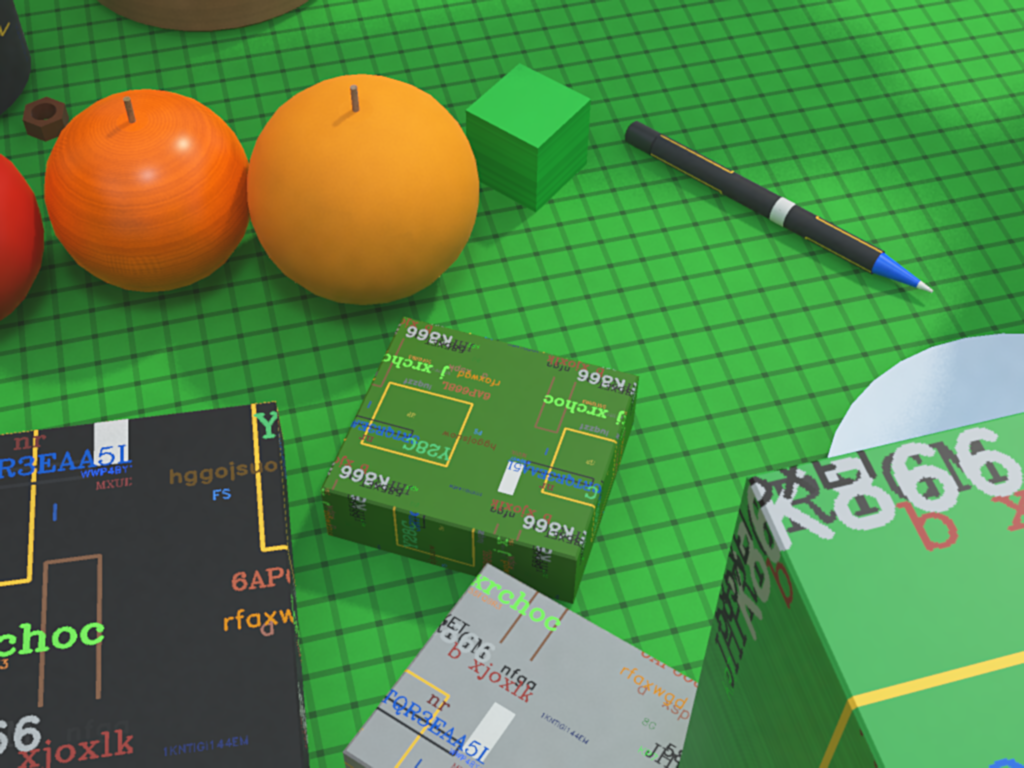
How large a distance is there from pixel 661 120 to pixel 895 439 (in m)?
0.19

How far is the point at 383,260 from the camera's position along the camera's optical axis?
0.51 m

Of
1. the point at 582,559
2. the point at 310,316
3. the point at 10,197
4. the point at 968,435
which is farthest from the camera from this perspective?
the point at 310,316

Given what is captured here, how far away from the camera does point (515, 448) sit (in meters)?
0.49

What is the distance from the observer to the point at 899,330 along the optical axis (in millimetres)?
555

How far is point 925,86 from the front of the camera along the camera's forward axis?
0.64m

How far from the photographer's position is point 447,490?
1.560ft

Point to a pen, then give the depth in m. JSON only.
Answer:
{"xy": [769, 204], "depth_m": 0.583}

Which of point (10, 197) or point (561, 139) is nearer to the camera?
point (10, 197)

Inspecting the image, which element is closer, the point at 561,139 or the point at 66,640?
the point at 66,640

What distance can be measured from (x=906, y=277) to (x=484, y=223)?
16.4 centimetres

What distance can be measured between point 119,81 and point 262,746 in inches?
12.96

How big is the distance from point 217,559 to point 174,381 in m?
0.10

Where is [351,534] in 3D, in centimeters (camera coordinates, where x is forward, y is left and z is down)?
(49.2, 5.3, 5.0)

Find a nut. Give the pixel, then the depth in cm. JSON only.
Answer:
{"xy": [42, 113], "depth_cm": 62.0}

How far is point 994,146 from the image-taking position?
61.7 cm

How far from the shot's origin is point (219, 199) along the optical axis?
527 mm

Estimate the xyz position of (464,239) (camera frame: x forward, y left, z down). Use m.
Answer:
(0.536, 0.017, -0.052)

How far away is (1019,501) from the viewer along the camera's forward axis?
0.900ft
